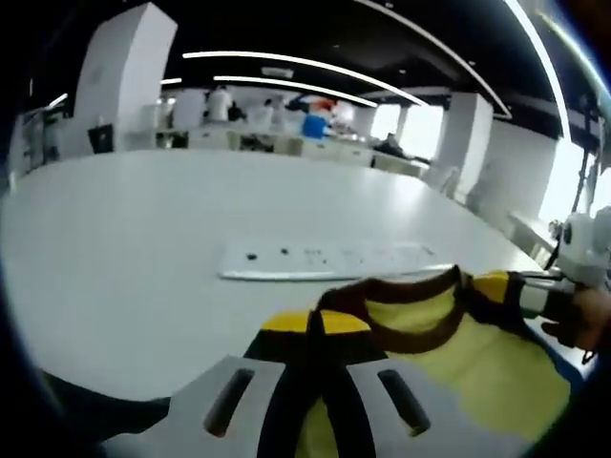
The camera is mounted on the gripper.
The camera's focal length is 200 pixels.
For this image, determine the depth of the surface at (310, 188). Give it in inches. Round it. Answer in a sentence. Along the camera's viewing axis, the surface at (310, 188) is 15 in out.
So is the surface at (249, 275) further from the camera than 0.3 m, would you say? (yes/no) No
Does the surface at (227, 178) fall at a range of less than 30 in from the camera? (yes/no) Yes
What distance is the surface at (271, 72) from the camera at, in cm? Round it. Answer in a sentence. The surface at (271, 72) lies at roughly 431 cm from the camera.
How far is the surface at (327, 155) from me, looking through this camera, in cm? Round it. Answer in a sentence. The distance between the lens and the surface at (327, 155) is 196 cm.
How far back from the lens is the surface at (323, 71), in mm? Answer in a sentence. The distance from the camera to the surface at (323, 71) is 4178 mm.
